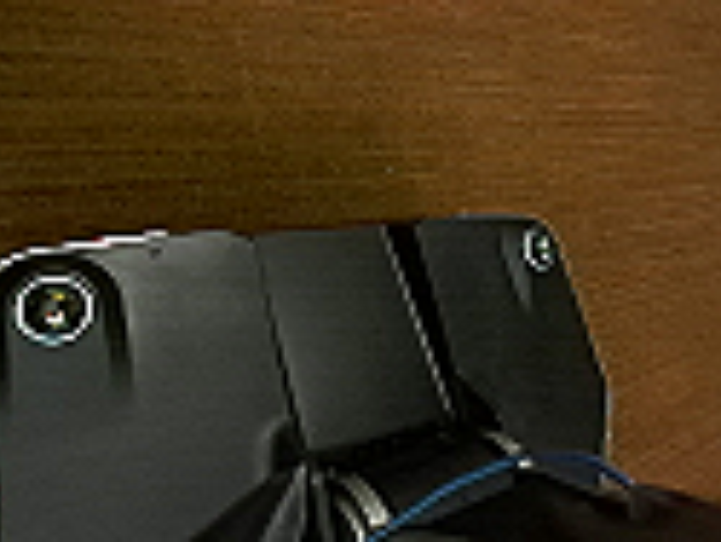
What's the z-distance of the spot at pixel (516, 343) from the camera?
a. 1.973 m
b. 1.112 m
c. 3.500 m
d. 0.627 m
d.
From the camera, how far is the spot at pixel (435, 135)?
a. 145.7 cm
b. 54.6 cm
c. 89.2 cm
c.
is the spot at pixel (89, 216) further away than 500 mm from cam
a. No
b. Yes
b.
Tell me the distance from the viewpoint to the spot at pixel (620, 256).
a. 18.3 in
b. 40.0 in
b.
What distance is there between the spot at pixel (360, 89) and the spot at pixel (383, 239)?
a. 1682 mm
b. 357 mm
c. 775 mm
b.
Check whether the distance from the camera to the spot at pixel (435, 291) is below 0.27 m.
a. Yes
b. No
b.
